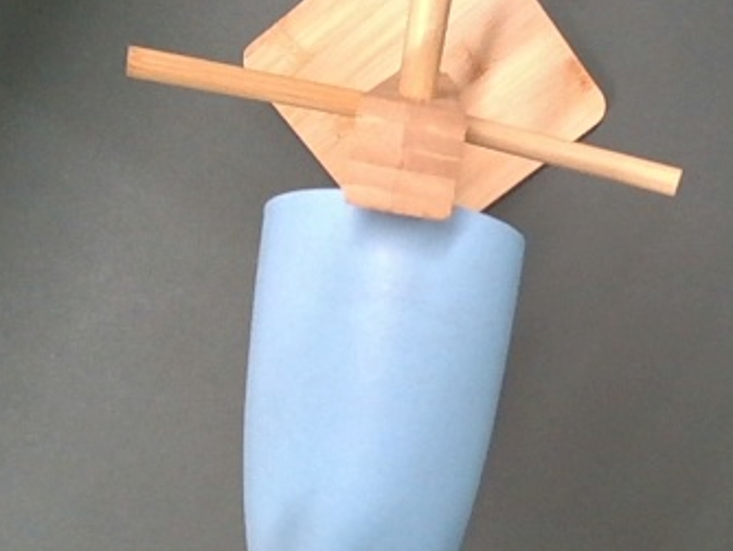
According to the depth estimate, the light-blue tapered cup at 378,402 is 22.2 centimeters from the camera.
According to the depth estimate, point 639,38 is 50.3 centimeters from the camera.
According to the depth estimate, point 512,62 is 50.5 centimeters from the camera.
